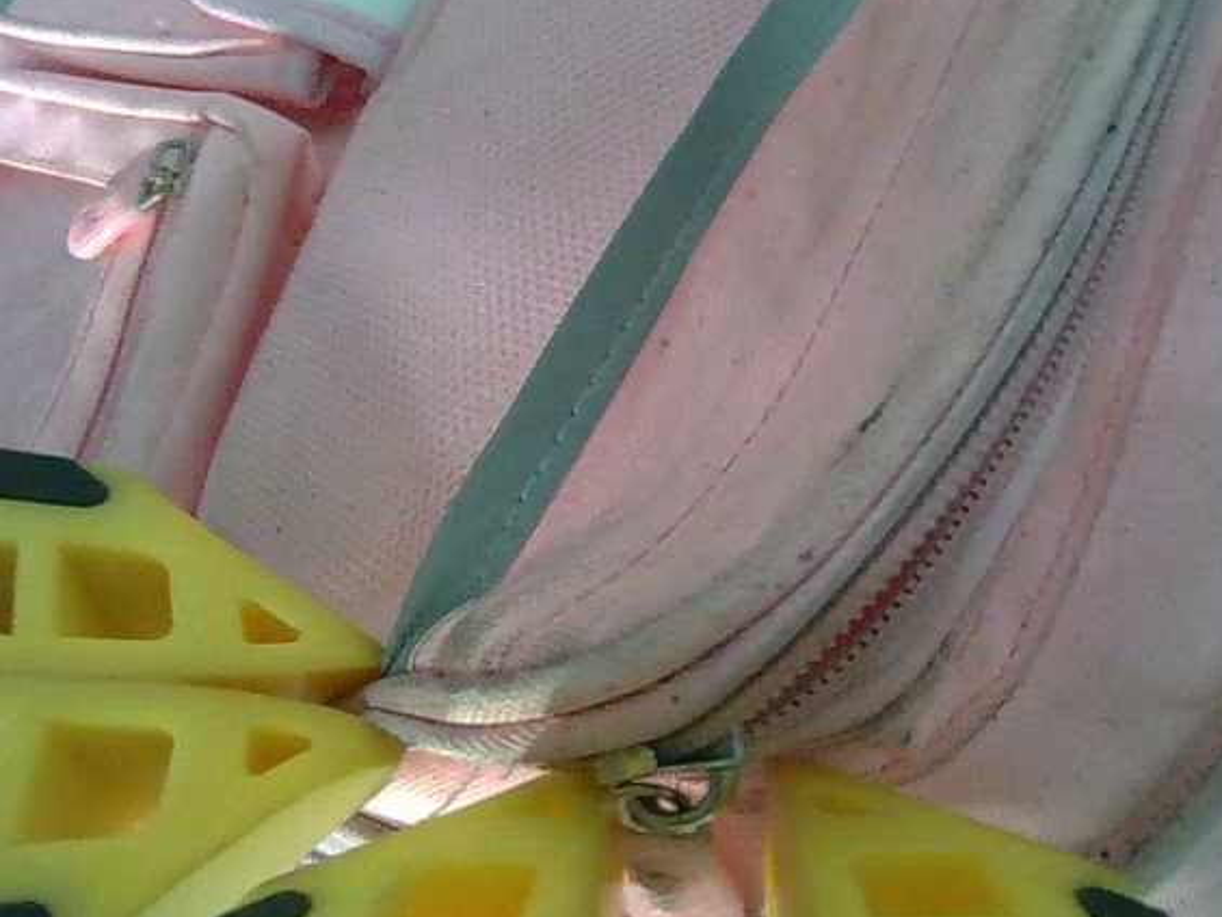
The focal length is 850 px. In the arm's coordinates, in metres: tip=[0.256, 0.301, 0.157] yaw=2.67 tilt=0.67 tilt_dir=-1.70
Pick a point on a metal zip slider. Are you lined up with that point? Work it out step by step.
Metal zip slider: at (665, 794)
Where the gripper would land if lowered vertically: (698, 802)
Error right in the picture ≈ -0.002 m
Error up in the picture ≈ 0.001 m
Picture right, in the arm's axes = (cos(yaw), sin(yaw)) = (cos(2.67), sin(2.67)) = (-0.891, 0.454)
Picture up, in the arm's axes = (-sin(yaw), cos(yaw)) = (-0.454, -0.891)
Move = error right × picture right + error up × picture up = -0.002 × (-0.891, 0.454) + 0.001 × (-0.454, -0.891) = (0.001, -0.002) m
New position = tip + move = (0.256, 0.301) + (0.001, -0.002) = (0.257, 0.299) m
Distance to move = √(0.001² + (-0.002)²) = 0.002 m
Lined up (within 0.02 m)? 0.002 < 0.02, so yes
